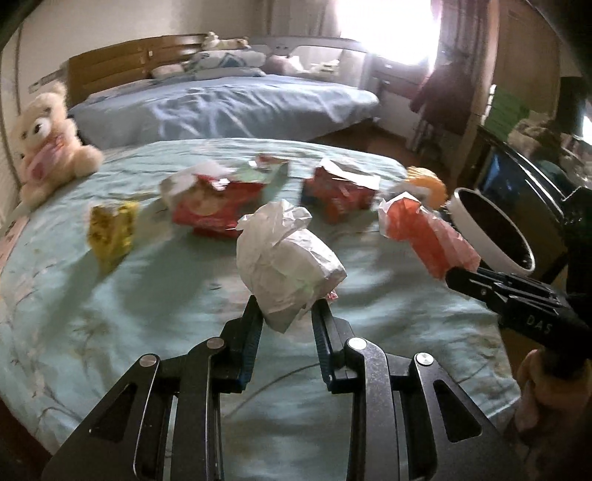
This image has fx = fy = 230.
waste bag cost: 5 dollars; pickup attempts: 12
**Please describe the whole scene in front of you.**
A table with a light blue-green patterned cloth stands in a bedroom, with crumpled wrappers scattered on it and a plush toy at the left. One black gripper holds a crumpled white item, while another at the right holds a reddish-orange one near a white container. Behind the table are a bed with blue bedding and a bright window.

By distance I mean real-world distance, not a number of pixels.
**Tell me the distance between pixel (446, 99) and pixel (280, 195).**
Roughly 215.3 cm.

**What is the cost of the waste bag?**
The waste bag costs 5 dollars.

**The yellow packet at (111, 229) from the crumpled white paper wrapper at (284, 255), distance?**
Around 16.6 cm, point to point.

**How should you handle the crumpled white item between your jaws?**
Hold it with a gentle but steady grip so it doesn't tear or slip out.

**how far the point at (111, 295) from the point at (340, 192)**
About 24.2 cm.

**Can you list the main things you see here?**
Crumpled wrappers, plush toy, white container, bed, black grippers

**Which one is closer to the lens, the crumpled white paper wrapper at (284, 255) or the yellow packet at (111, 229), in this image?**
The crumpled white paper wrapper is nearer.

